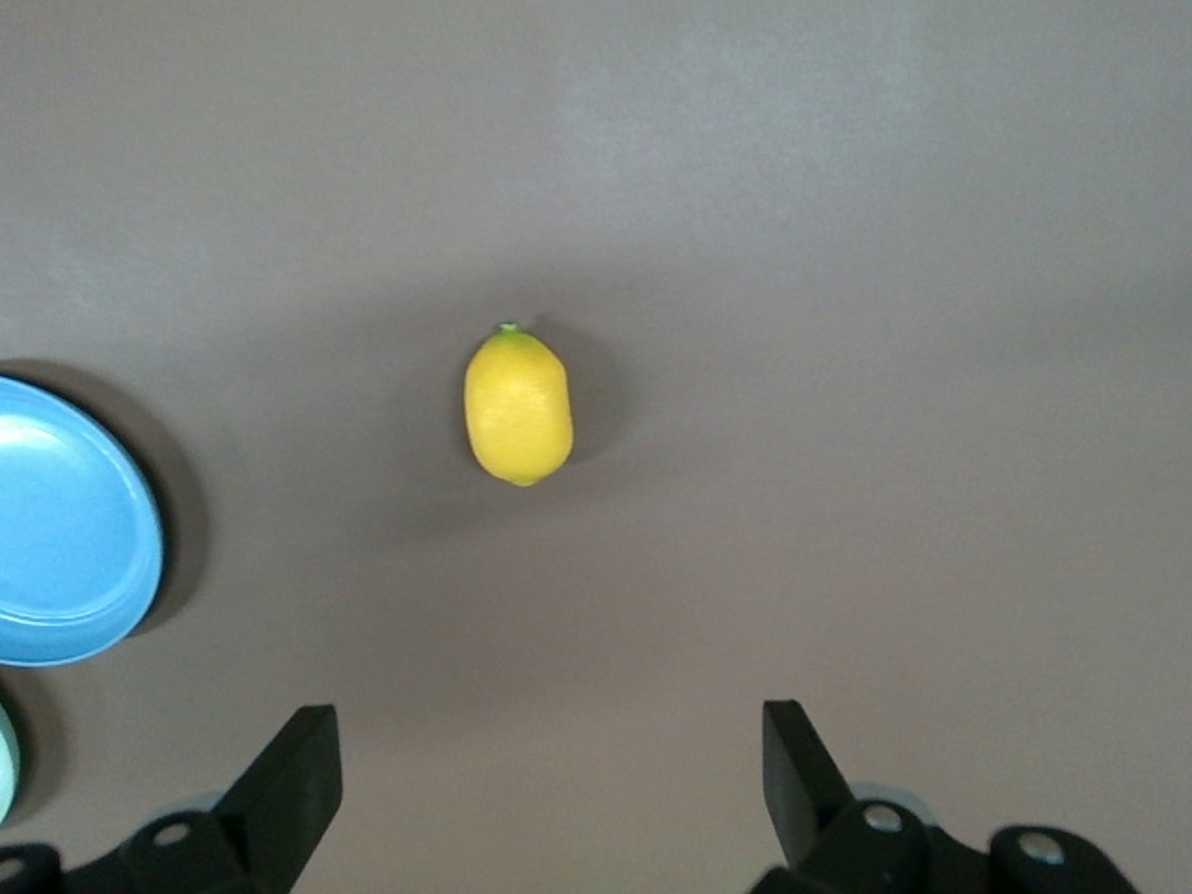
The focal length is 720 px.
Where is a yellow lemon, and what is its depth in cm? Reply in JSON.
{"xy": [520, 405], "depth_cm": 39.1}
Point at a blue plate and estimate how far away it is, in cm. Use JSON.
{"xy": [66, 541], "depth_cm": 46.6}
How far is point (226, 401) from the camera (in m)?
0.45
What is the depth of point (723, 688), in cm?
50.7
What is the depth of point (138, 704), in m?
0.51
